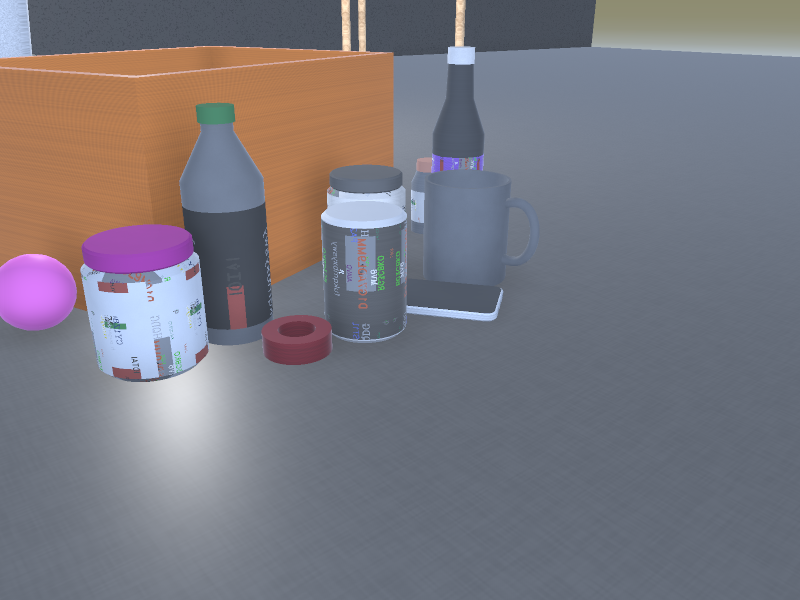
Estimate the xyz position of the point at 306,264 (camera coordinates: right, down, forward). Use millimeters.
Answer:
(-105, -40, 791)

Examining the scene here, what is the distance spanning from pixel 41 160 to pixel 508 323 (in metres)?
0.45

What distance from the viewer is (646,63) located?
381.3 cm

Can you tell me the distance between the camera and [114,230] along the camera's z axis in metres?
0.56

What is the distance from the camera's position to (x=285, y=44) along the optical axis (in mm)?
3827

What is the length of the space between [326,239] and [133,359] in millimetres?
180

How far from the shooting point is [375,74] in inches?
33.05

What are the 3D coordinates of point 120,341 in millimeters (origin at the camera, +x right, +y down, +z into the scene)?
(-210, 31, 530)

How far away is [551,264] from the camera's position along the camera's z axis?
0.81 meters

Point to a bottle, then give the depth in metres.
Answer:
(228, 229), 0.571 metres

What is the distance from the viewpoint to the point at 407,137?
1.60 meters

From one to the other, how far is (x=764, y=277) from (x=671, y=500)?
0.45 m

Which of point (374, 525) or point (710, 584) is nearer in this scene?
point (710, 584)

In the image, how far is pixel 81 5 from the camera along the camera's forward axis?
313.9 cm

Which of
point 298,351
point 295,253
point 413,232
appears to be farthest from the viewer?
point 413,232

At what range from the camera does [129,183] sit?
0.59m

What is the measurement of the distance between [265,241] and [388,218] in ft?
0.36

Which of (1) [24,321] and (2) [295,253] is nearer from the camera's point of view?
(1) [24,321]
